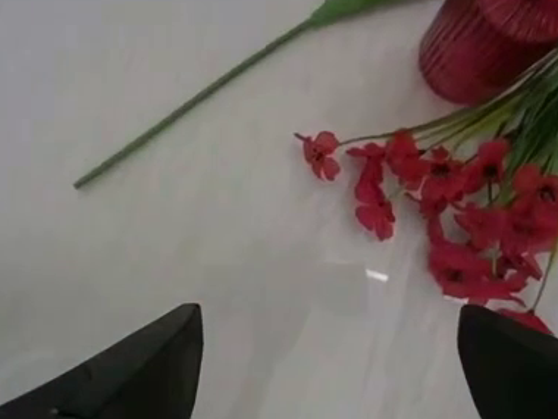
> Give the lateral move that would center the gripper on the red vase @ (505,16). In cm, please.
right: 8.6 cm
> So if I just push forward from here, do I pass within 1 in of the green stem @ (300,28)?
no
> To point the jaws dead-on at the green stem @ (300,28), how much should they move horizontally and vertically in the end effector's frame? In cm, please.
left: 0.6 cm; up: 8.2 cm
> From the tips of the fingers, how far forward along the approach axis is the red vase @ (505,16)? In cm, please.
14.0 cm
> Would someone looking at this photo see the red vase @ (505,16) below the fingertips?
no
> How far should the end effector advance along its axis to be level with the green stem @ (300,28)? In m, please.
0.229 m
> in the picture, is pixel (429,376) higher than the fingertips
no
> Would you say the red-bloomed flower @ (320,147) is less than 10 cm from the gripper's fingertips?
no
